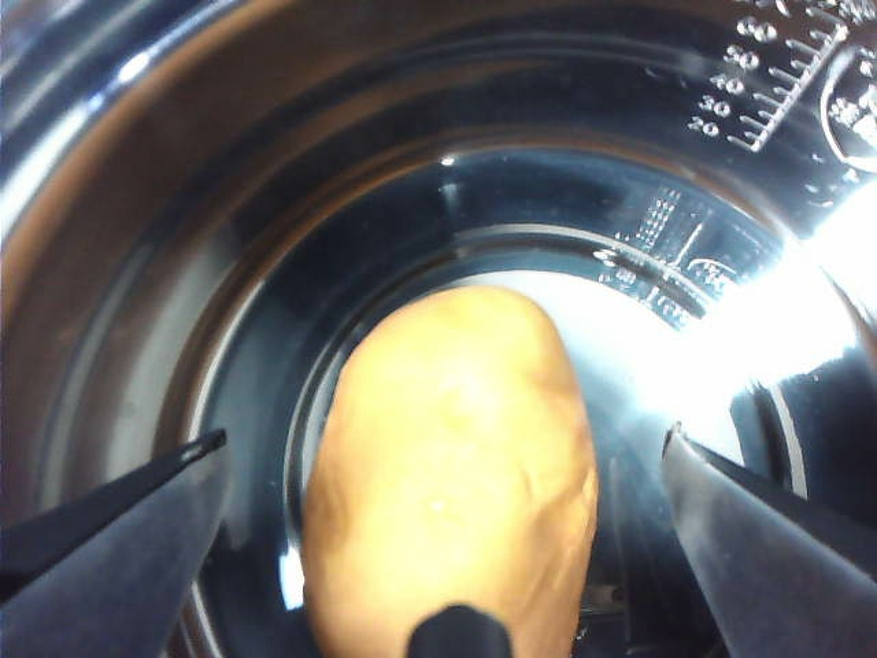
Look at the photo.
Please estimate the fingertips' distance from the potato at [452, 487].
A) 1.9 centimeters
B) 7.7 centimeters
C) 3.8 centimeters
C) 3.8 centimeters
